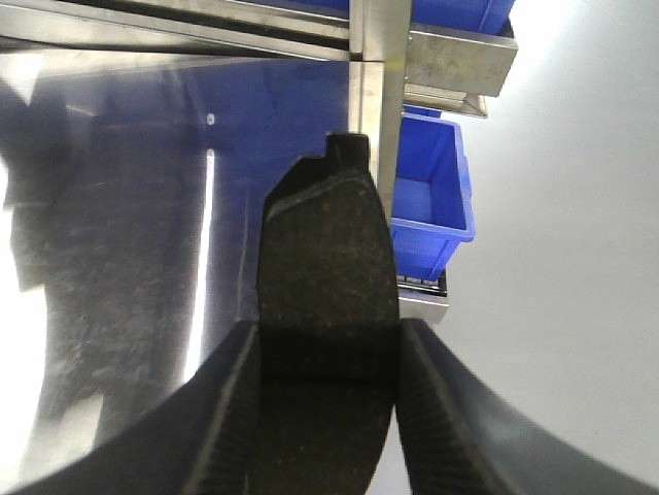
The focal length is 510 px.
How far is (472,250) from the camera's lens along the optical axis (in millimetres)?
1476

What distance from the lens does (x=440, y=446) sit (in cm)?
7.9

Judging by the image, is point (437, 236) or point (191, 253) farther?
point (437, 236)

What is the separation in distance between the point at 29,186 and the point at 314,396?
40.5 cm

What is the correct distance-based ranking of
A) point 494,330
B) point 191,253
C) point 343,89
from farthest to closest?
1. point 494,330
2. point 343,89
3. point 191,253

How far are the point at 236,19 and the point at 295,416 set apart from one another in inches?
22.38

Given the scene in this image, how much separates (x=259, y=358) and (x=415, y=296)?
39.48 inches

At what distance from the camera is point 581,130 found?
5.877 ft

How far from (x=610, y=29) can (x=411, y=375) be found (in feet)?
8.563

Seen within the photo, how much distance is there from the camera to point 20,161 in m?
0.456

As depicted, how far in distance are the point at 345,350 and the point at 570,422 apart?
4.112ft

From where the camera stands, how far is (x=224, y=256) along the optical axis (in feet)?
1.267

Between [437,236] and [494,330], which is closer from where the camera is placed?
[437,236]

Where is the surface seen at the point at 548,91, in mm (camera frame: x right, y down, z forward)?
(831, -526, 1939)

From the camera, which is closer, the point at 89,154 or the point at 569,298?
the point at 89,154

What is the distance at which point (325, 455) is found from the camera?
0.126 m

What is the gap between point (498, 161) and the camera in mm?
1704

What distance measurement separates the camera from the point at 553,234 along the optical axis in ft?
4.949

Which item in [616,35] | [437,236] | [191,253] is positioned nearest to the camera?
[191,253]

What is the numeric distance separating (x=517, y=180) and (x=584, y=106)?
0.491 m

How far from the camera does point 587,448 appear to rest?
1137 millimetres

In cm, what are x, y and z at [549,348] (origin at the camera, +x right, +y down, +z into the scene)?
(55.4, 29.5, 128.6)

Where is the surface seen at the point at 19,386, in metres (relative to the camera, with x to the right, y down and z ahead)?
(-0.191, 0.096, 0.317)
